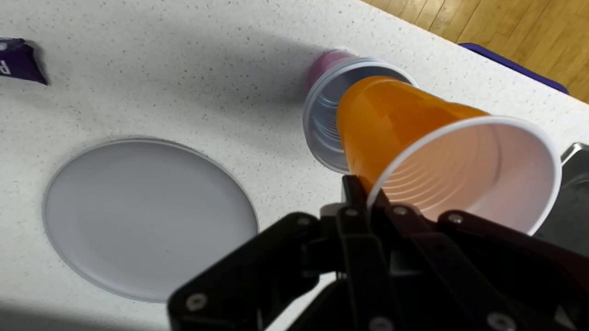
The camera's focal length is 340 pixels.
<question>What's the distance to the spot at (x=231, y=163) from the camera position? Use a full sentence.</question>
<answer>The depth of the spot at (x=231, y=163) is 41.4cm.</answer>
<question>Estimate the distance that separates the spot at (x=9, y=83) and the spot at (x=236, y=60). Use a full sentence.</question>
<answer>The 3D distance between the spot at (x=9, y=83) and the spot at (x=236, y=60) comes to 23.9cm.</answer>
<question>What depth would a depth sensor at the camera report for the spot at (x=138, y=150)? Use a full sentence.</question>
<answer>Seen from the camera, the spot at (x=138, y=150) lies at a depth of 39.4cm.</answer>
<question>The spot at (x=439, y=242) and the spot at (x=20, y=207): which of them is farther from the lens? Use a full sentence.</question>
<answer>When the spot at (x=439, y=242) and the spot at (x=20, y=207) are compared by camera distance, the farther is the spot at (x=20, y=207).</answer>
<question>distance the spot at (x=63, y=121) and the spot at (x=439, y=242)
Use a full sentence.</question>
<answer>The 3D distance between the spot at (x=63, y=121) and the spot at (x=439, y=242) comes to 41.7cm.</answer>
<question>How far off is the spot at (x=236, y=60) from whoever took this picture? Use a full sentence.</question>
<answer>The z-distance from the camera to the spot at (x=236, y=60) is 35.5cm.</answer>
